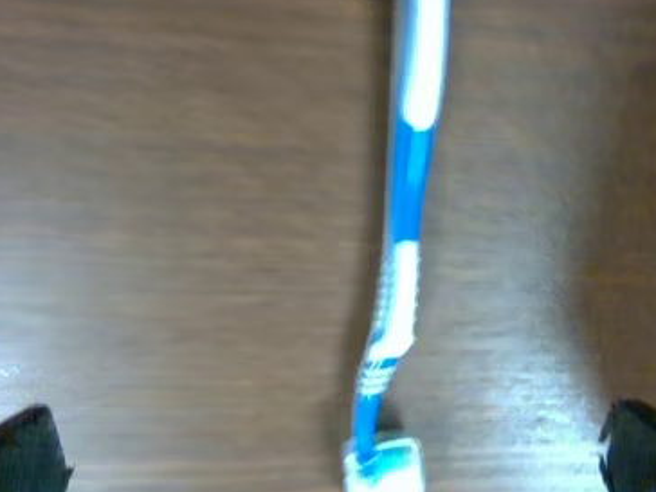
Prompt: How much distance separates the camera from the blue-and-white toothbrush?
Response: Approx. 19.3 centimetres.

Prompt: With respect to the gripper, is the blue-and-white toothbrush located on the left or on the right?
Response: Right.

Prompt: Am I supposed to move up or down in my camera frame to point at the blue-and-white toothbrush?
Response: Down.

